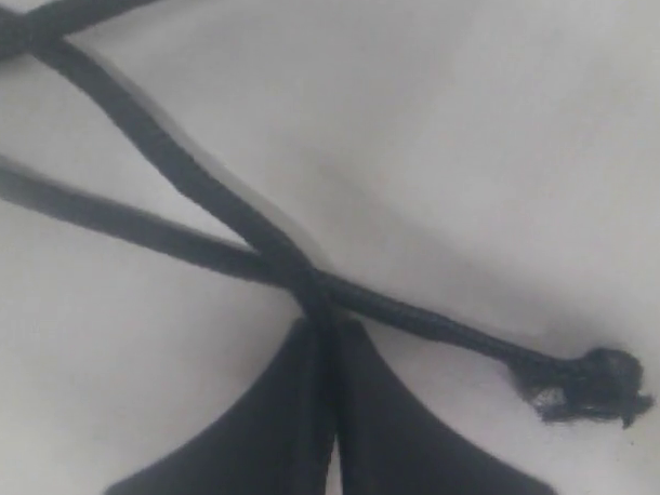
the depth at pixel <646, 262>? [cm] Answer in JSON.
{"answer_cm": 12.8}
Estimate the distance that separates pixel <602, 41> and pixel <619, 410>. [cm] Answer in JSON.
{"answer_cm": 8.7}
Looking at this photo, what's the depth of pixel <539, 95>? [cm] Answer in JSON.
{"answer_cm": 12.3}
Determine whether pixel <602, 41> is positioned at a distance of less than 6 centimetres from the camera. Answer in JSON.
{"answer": false}
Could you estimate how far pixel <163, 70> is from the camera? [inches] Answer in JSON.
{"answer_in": 4.7}
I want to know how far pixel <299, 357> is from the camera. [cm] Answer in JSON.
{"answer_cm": 9.7}
